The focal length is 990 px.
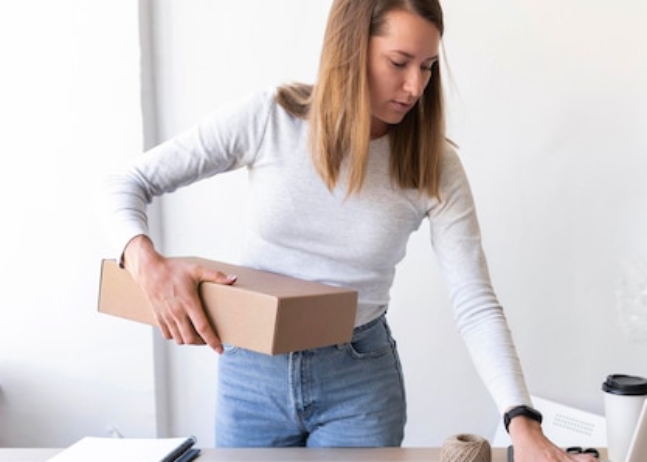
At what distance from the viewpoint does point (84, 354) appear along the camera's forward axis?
269 cm

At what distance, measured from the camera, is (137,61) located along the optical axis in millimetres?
2597

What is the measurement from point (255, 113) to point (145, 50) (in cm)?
100

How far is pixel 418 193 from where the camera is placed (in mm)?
1739

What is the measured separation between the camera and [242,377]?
5.68 ft

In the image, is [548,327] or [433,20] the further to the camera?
[548,327]

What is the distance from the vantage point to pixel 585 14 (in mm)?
2556

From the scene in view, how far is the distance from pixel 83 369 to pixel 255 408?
3.62 feet

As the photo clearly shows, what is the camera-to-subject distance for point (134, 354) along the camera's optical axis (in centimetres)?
267

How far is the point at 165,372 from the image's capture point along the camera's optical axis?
2762 millimetres

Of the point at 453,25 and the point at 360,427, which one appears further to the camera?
the point at 453,25

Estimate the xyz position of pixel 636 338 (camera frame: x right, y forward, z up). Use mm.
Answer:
(797, 2483, -274)

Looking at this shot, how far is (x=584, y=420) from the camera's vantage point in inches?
98.0

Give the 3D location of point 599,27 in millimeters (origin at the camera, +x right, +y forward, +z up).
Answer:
(713, 2555, 526)

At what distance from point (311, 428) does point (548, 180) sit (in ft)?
3.81

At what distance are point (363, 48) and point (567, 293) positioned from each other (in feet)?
4.04

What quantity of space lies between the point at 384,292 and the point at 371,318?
58 millimetres

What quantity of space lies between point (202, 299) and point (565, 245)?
1414 mm

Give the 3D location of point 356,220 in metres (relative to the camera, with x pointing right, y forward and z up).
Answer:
(0.06, 1.72, 0.02)

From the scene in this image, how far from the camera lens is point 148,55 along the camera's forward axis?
266 cm
